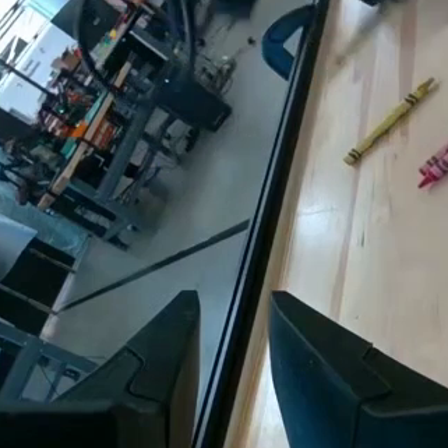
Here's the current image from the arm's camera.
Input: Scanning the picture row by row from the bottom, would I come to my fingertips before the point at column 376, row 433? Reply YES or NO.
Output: NO.
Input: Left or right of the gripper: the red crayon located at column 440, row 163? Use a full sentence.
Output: With the gripper as reference, the red crayon located at column 440, row 163 sits to the right.
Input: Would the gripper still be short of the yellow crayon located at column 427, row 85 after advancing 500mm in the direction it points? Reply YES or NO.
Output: NO
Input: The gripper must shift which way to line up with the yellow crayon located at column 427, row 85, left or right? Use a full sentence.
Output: For alignment with the yellow crayon located at column 427, row 85, the direction of travel is right.
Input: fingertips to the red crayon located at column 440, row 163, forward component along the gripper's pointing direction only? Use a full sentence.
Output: Depth-wise, along the approach, the red crayon located at column 440, row 163 lies in front of the fingers by 20.6cm.
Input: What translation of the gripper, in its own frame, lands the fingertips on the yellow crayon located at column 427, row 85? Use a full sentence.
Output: Using the gripper's own axes, the move from the fingertips to the yellow crayon located at column 427, row 85 is 17.1cm to the right, 4.6cm up and 27.8cm forward.
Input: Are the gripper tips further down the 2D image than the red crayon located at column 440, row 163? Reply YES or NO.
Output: YES.
